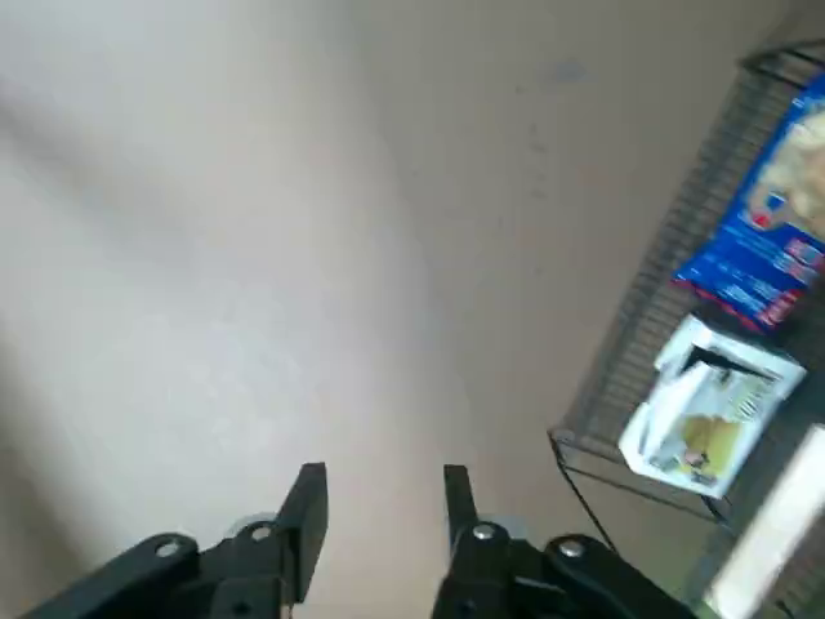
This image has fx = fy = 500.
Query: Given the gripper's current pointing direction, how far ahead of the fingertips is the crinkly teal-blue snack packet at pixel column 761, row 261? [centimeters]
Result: 27.6
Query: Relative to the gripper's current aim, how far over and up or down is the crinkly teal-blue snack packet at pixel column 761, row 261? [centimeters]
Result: right 30.2, then up 6.6
